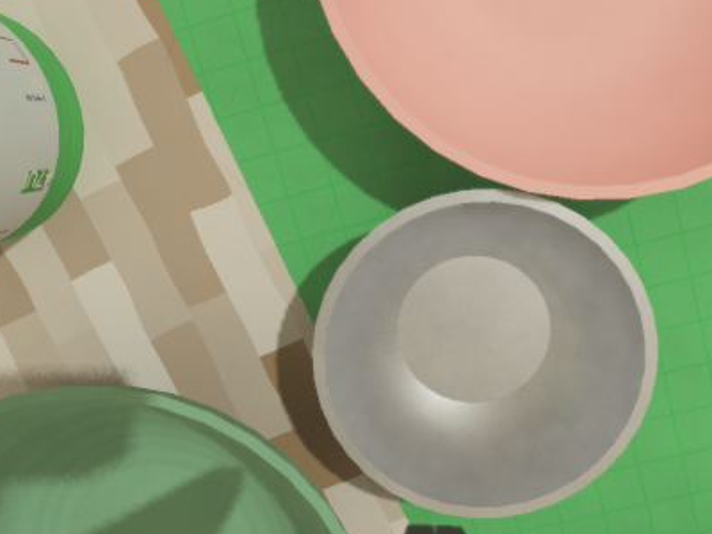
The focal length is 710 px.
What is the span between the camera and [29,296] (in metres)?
0.215

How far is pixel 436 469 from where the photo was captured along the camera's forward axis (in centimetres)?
19.4

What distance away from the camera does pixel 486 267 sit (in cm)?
19.9

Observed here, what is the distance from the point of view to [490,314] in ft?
0.661

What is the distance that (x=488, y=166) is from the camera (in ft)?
0.534

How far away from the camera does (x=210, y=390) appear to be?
216 mm

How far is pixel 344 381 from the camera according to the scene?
7.47 inches

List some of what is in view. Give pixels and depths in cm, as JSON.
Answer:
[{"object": "bowl", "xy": [485, 353], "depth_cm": 20.4}]

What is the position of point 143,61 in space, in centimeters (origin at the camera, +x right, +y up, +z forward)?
(-6.0, 5.8, 19.9)

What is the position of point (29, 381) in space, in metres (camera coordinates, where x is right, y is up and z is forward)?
(-0.100, -0.035, 0.220)

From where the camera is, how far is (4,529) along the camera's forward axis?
21.6 cm
